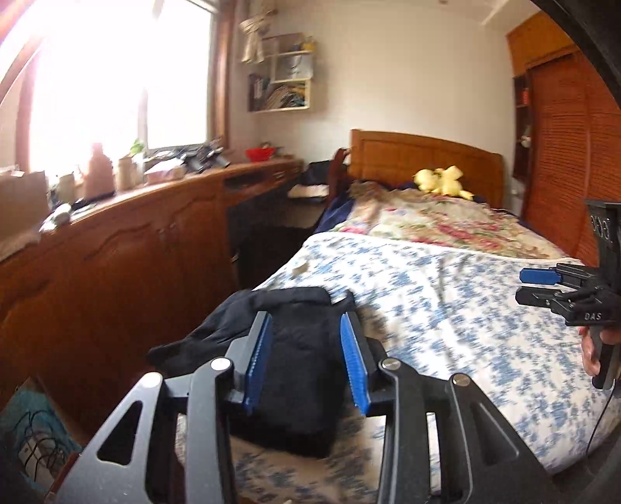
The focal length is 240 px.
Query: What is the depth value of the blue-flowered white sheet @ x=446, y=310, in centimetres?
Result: About 49.2 centimetres from the camera.
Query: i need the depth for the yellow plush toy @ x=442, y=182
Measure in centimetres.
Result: Depth: 160.0 centimetres.
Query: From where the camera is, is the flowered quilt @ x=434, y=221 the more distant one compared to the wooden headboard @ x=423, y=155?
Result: nope
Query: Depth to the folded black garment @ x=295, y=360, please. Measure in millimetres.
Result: The depth is 287 millimetres.
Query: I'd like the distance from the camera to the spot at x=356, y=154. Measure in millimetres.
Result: About 1880 millimetres.
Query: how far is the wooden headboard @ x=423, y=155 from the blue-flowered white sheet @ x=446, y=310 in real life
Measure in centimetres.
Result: Straight line: 171.0 centimetres.
